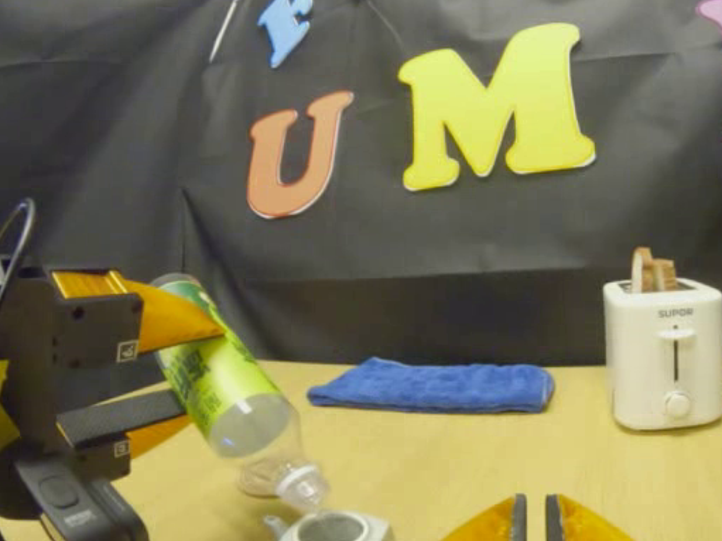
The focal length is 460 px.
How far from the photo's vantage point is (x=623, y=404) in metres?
0.383

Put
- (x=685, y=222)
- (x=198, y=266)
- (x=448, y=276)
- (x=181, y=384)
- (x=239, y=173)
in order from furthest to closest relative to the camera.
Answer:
1. (x=198, y=266)
2. (x=239, y=173)
3. (x=448, y=276)
4. (x=685, y=222)
5. (x=181, y=384)

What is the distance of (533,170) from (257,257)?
663 millimetres

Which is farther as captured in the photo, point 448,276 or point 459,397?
point 448,276

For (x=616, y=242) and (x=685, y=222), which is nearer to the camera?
(x=685, y=222)

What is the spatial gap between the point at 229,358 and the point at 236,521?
0.689 ft

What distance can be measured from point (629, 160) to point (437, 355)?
1.590 feet

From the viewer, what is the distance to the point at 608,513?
25.0cm

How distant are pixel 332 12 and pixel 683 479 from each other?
1.283 m

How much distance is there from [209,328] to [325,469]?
0.260m

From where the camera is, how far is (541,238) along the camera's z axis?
2.112 ft

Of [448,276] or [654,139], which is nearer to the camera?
[654,139]

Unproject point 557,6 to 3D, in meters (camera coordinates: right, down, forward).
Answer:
(0.287, -0.553, 0.631)

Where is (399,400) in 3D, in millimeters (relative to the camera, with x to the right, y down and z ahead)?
(43, 194, 578)

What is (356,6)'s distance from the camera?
96.2 centimetres

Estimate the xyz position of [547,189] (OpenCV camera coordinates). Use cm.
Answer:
(27.9, -14.6, 64.1)

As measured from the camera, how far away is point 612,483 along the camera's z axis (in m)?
0.290

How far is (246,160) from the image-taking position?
1141mm

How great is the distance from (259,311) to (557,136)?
30.40 inches

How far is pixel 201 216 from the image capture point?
47.90 inches

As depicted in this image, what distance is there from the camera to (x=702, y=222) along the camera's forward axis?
0.482 meters

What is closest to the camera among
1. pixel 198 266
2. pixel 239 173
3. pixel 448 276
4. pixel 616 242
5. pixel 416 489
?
pixel 416 489

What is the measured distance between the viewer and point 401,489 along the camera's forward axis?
1.196 feet
